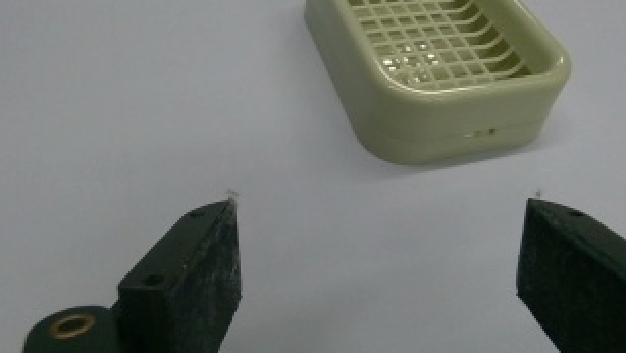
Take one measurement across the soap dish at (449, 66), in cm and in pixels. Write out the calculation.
Real size ≈ 10.1 cm
Edges: (325, 61), (569, 61)
Size in the image = 569 − 325 = 244 px
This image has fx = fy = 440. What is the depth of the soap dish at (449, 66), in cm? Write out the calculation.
Depth = focal length × real size / size in the image = 440 × 10.1 / 244 = 18.2 cm
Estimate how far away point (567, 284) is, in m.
0.084
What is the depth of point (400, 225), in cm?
15.9
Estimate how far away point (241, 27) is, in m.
0.220
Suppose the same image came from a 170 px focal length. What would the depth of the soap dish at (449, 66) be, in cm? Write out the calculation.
Depth = focal length × real size / size in the image = 170 × 10.1 / 244 = 7.0 cm
